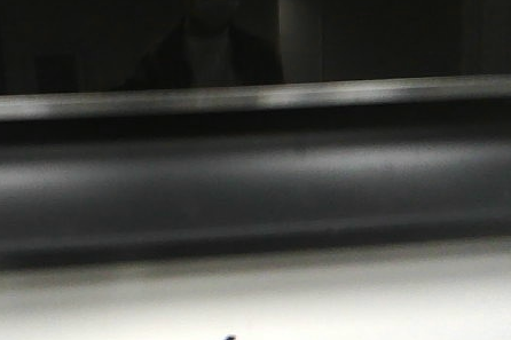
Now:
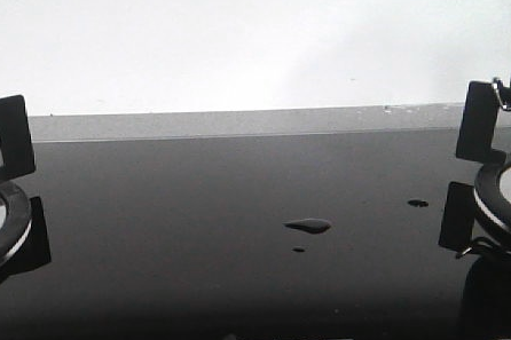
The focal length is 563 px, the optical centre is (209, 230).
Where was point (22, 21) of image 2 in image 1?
out of view
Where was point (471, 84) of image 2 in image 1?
out of view
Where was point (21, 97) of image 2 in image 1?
out of view
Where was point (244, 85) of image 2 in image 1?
out of view
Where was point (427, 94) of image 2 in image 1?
out of view
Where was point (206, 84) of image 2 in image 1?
out of view
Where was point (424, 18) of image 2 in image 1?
out of view
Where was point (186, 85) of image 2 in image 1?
out of view
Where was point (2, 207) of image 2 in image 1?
out of view
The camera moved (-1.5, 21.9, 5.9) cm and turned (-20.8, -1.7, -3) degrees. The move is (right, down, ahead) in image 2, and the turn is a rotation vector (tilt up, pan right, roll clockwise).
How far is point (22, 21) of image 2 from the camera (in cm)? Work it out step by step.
In image 1: out of view, so can't triangulate
Depth by eye ≈ 49.6 cm
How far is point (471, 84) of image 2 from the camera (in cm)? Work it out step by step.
In image 1: out of view, so can't triangulate
Depth by eye ≈ 35.5 cm
